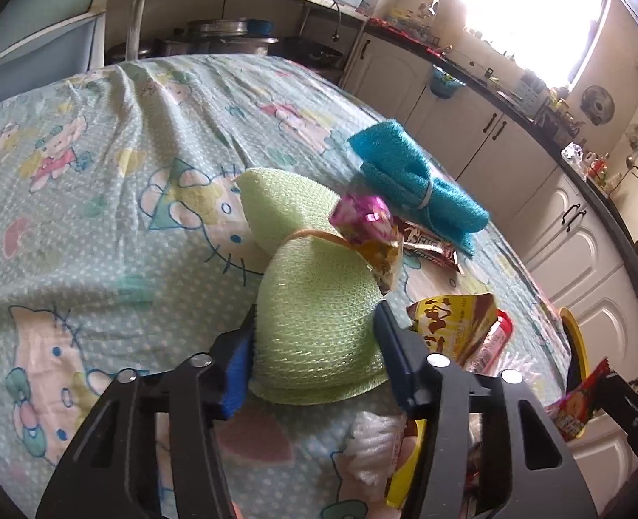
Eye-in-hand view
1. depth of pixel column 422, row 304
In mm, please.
The camera is 145 mm from pixel column 422, row 304.
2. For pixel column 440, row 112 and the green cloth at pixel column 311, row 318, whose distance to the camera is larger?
My answer is pixel column 440, row 112.
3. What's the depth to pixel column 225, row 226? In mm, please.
160 mm, roughly.
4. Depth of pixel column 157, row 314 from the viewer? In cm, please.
Estimated at 11.5 cm.
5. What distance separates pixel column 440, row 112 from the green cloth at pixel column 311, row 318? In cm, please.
139.9 cm or so.
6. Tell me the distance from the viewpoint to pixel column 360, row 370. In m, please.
Looks like 0.105 m.
